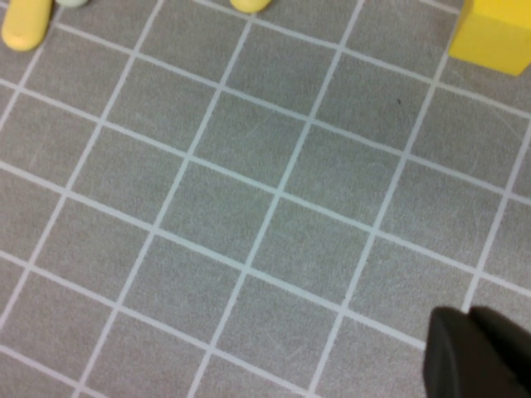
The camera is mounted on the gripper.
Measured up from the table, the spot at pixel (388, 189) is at 0.0 cm.
